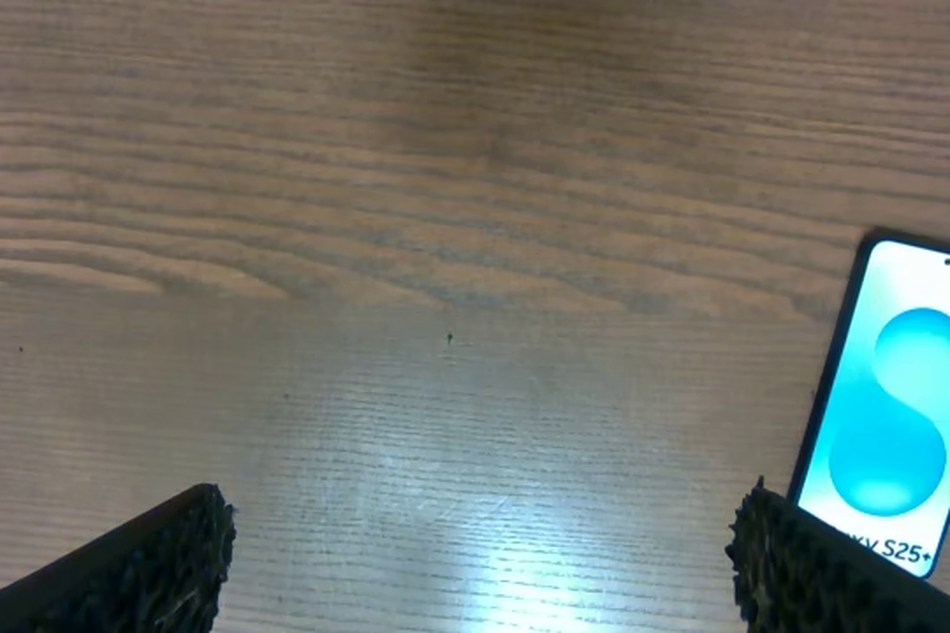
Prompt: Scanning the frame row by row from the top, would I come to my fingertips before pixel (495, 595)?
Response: Yes

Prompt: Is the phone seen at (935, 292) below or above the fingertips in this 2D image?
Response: Above

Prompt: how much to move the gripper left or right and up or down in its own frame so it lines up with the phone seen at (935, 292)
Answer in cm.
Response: Right by 20.8 centimeters; down by 3.3 centimeters

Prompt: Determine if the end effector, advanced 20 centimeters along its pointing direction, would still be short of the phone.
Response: No

